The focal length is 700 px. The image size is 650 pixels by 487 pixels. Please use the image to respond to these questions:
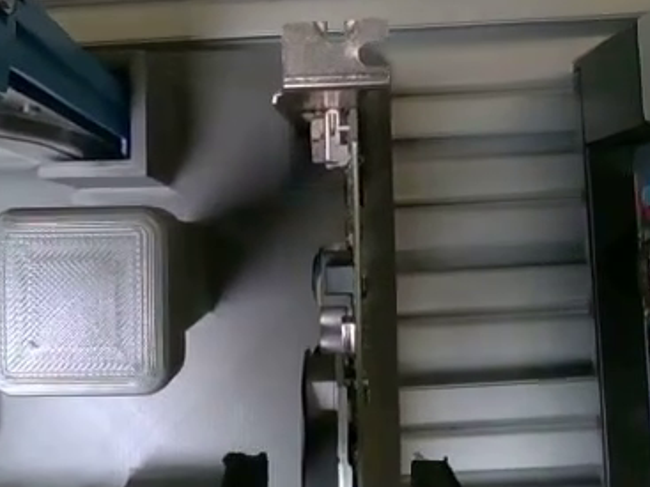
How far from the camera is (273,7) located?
250 millimetres

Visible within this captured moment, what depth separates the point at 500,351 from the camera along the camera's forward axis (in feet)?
0.835

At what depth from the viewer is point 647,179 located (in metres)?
0.228

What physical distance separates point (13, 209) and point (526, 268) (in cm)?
19.1

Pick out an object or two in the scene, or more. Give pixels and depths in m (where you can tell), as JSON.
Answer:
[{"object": "gpu", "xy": [372, 312]}, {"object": "blue caddy", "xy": [20, 45], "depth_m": 0.131}]

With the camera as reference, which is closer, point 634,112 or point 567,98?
point 634,112

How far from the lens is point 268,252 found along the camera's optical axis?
0.244 metres

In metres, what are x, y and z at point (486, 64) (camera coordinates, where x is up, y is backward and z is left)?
(0.065, -0.254, -0.058)

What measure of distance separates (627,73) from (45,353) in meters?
0.182

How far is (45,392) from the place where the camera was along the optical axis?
0.346 ft

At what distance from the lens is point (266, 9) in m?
0.250

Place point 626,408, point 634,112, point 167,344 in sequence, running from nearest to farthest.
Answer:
point 167,344 < point 634,112 < point 626,408

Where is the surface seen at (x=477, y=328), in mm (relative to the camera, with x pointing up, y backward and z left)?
(-30, -254, -54)

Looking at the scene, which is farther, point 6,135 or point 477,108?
point 477,108

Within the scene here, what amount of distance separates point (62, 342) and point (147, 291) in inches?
0.60

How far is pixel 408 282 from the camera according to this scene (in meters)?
0.254

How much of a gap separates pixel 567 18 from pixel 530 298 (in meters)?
0.102

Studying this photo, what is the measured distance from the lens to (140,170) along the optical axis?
8.09 inches
